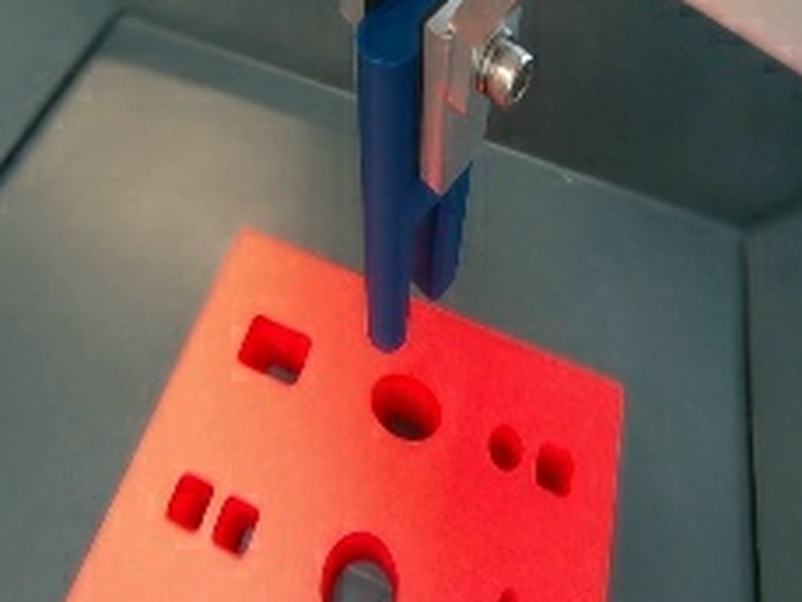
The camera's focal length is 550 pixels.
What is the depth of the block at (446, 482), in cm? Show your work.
Actual size ≈ 24.0 cm
Opposite edges: (134, 459), (616, 495)
Size in the image = √((616 − 134)² + (495 − 459)²) = 483 px
Depth = focal length × actual size / size in the image = 550 × 24.0 / 483 = 27.3 cm
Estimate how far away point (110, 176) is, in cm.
40.9
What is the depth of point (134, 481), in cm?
26.5
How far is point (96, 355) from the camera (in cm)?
34.7
